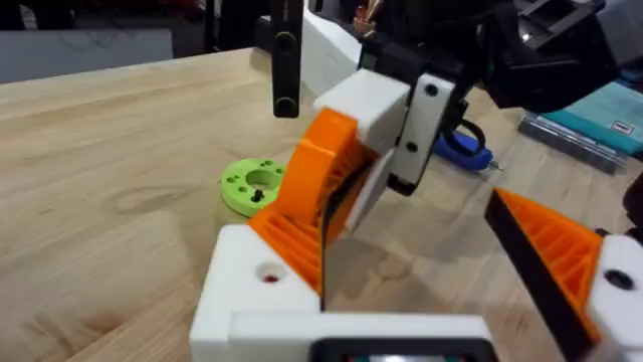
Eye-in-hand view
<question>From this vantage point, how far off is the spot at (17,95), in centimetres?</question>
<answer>~47.0 centimetres</answer>
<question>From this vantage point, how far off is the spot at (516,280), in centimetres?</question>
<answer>~40.6 centimetres</answer>
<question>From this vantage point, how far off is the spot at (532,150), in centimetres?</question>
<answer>~69.2 centimetres</answer>
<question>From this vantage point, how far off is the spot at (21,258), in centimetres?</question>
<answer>~29.7 centimetres</answer>
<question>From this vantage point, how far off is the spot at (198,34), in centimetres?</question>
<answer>~320.4 centimetres</answer>
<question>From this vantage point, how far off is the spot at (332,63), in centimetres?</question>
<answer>~27.1 centimetres</answer>
